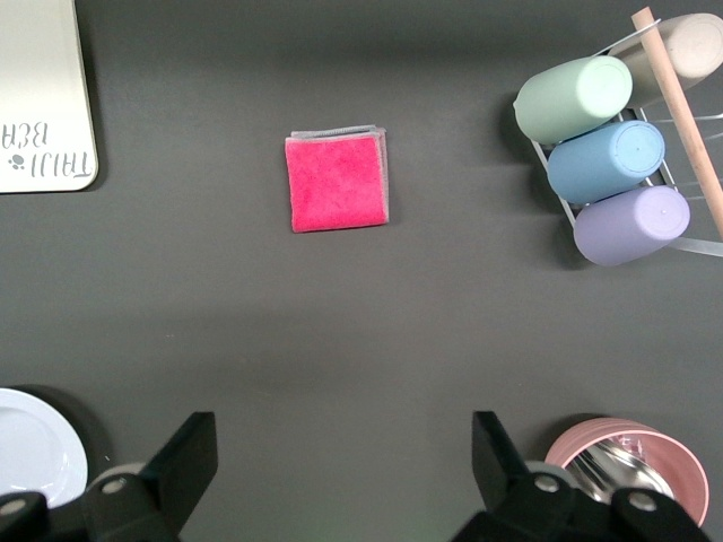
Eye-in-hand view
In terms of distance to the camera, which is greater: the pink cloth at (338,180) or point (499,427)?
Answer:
The pink cloth at (338,180).
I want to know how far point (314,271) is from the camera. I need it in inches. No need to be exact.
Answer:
Maybe 23 in.
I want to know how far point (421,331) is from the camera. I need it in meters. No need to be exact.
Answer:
The depth is 0.59 m.
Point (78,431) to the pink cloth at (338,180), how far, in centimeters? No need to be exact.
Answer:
Estimated: 52 cm.
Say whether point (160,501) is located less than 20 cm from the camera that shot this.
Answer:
Yes
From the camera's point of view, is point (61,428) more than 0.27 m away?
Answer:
Yes
